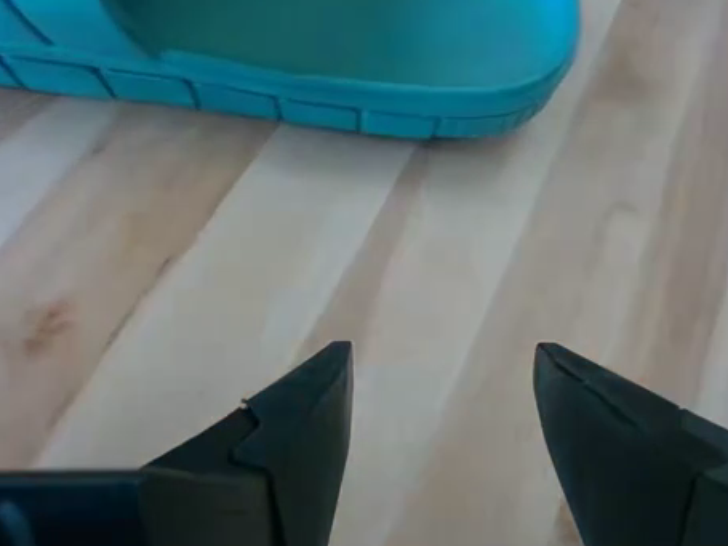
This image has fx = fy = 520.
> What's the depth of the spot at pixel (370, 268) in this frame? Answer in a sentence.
From where the picture was taken, the spot at pixel (370, 268) is about 18.8 cm away.
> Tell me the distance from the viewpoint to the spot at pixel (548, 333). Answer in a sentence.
Relative to the camera, the spot at pixel (548, 333) sits at a depth of 19.3 cm.
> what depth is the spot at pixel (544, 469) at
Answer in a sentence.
The camera is separated from the spot at pixel (544, 469) by 17.9 cm.
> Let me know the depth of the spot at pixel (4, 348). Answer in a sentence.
The camera is separated from the spot at pixel (4, 348) by 15.9 cm.
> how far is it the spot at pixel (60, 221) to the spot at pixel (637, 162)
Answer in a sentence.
The estimated distance from the spot at pixel (637, 162) to the spot at pixel (60, 221) is 22.4 cm.
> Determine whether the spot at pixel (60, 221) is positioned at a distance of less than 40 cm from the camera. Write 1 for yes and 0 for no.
1
